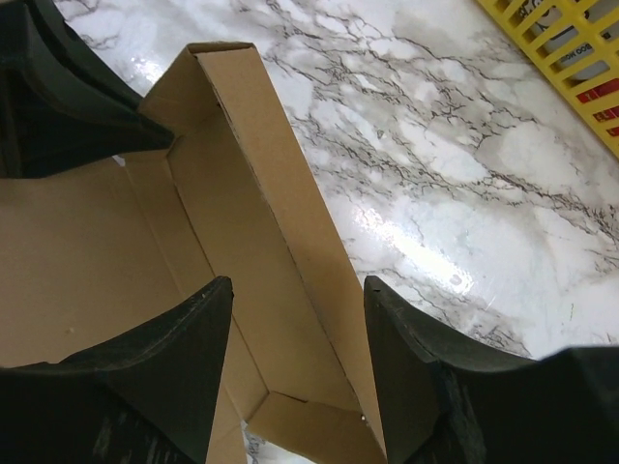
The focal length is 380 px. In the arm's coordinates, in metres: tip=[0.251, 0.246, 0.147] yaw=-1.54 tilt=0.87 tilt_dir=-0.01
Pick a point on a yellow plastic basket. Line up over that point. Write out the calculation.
Yellow plastic basket: at (523, 18)
Where the gripper would land: (296, 283)
Error right in the image ≈ 0.152 m
Error up in the image ≈ 0.159 m
Image right, in the arm's axes = (cos(yaw), sin(yaw)) = (cos(-1.54), sin(-1.54)) = (0.031, -1.000)
Image up, in the arm's axes = (-sin(yaw), cos(yaw)) = (1.000, 0.031)
Move = error right × image right + error up × image up = 0.152 × (0.031, -1.000) + 0.159 × (1.000, 0.031) = (0.164, -0.147) m
Goal = tip + move = (0.251, 0.246) + (0.164, -0.147) = (0.415, 0.099) m
Distance to move = √(0.164² + (-0.147)²) = 0.220 m
Lined up before the move (within 0.02 m)? 0.220 ≥ 0.02, so no
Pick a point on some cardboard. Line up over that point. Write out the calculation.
Cardboard: at (110, 242)
Where the gripper would land: (296, 283)
Error right in the image ≈ -0.114 m
Error up in the image ≈ 0.018 m
Image right, in the arm's axes = (cos(yaw), sin(yaw)) = (cos(-1.54), sin(-1.54)) = (0.031, -1.000)
Image up, in the arm's axes = (-sin(yaw), cos(yaw)) = (1.000, 0.031)
Move = error right × image right + error up × image up = -0.114 × (0.031, -1.000) + 0.018 × (1.000, 0.031) = (0.014, 0.115) m
Goal = tip + move = (0.251, 0.246) + (0.014, 0.115) = (0.265, 0.361) m
Distance to move = √(0.014² + 0.115²) = 0.116 m
Lined up before the move (within 0.02 m)? 0.116 ≥ 0.02, so no
